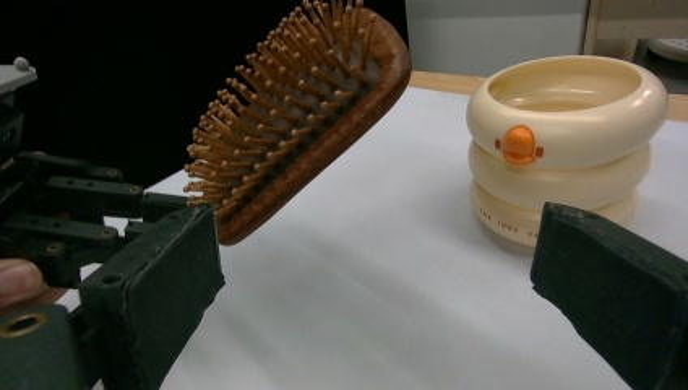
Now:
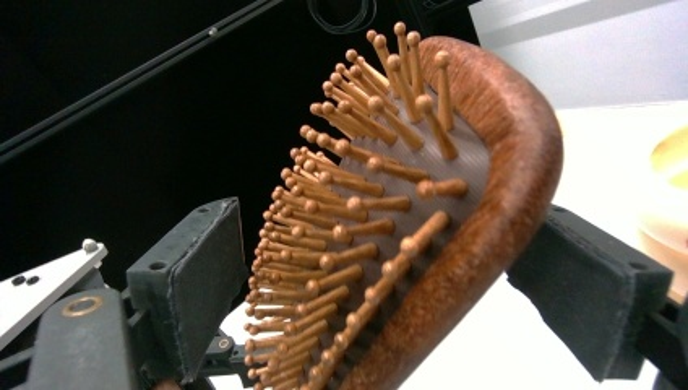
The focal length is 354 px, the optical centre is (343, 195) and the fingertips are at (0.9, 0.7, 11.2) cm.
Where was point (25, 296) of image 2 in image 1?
out of view
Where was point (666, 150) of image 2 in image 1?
[506, 88]
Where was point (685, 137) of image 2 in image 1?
[516, 80]
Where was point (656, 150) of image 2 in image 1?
[494, 85]
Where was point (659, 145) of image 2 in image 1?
[497, 81]
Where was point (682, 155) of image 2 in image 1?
[519, 94]
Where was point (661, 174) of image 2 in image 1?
[493, 101]
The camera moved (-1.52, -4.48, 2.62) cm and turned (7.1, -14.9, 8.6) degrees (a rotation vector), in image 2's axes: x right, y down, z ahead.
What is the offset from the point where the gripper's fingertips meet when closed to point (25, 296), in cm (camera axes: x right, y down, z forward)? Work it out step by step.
In image 1: out of view, so can't triangulate
Depth ≈ 15.3 cm
Right of the camera ≈ -13.9 cm
Down from the camera ≈ 4.4 cm
From the fingertips = (right, down, depth) − fingertips = (-13.9, 4.4, 15.3) − (0.9, 0.7, 11.2) = (-14.8, 3.7, 4.1) cm
Would the fingertips close on that exact spot? no
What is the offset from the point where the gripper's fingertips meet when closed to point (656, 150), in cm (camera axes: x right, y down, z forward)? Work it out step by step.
In image 1: (494, 85)
Lens distortion: small
Corrected for the turn = (494, 85) rotated by (-7.1, 14.9, -8.6) degrees = (592, 88)
Disparity in x = 592 − 656 = -64 px
Pixels from centre = 592 − 343 = 249 px
Depth = (focal length × move right − pixels from centre × move ahead) / disparity = (354 × (-1.52) − 249 × 2.62) / (-64) = (-538.08 − 652.38) / (-64) = -1190.46 / (-64) = 18.6 cm
Right of the camera ≈ 16.6 cm
Down from the camera ≈ -2.4 cm
From the fingertips = (right, down, depth) − fingertips = (16.6, -2.4, 18.6) − (0.9, 0.7, 11.2) = (15.7, -3.1, 7.4) cm
Would the fingertips close on that exact spot? no
